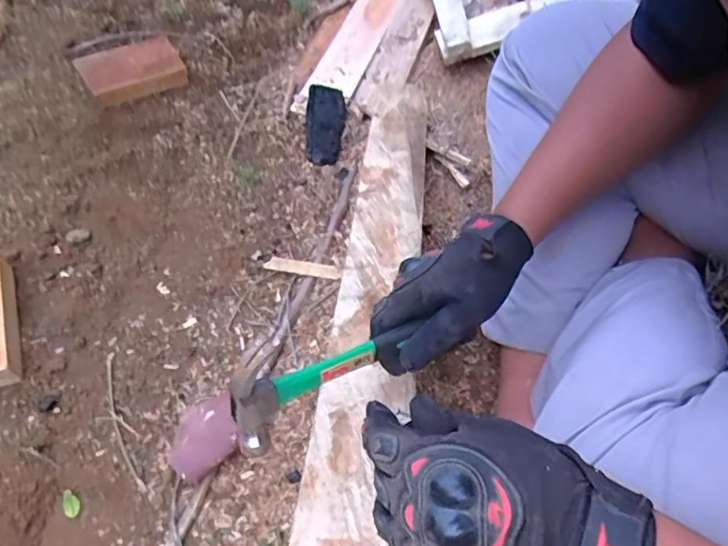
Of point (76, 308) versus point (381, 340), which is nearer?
point (381, 340)

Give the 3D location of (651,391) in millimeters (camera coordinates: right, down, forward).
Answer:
(207, 85, 382)

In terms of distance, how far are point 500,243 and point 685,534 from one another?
25.9 centimetres

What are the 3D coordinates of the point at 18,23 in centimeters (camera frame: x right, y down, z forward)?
(-68.4, -49.3, 104.8)

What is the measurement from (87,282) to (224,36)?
1.903ft

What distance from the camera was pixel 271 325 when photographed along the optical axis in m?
0.710

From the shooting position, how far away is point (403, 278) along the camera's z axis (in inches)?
18.26

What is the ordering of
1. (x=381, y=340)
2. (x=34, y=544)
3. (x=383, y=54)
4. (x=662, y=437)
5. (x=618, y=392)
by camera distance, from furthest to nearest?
(x=383, y=54) → (x=34, y=544) → (x=381, y=340) → (x=618, y=392) → (x=662, y=437)

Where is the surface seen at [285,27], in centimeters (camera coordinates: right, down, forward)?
(-16.3, -50.9, 109.4)

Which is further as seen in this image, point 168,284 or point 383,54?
point 383,54

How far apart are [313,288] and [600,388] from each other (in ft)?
1.420

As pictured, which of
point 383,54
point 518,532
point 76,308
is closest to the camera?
point 518,532

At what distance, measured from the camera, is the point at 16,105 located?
93.4 cm

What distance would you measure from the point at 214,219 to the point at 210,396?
279 mm

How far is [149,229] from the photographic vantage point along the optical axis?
0.778m

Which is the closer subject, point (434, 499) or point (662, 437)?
point (434, 499)

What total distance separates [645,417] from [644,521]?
0.461 ft

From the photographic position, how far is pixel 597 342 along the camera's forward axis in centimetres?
44.4

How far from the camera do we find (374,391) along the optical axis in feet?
1.628

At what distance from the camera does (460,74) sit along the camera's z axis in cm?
98.0

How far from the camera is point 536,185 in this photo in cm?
47.5

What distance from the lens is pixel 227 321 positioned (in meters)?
0.719

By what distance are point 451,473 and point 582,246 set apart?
1.207ft
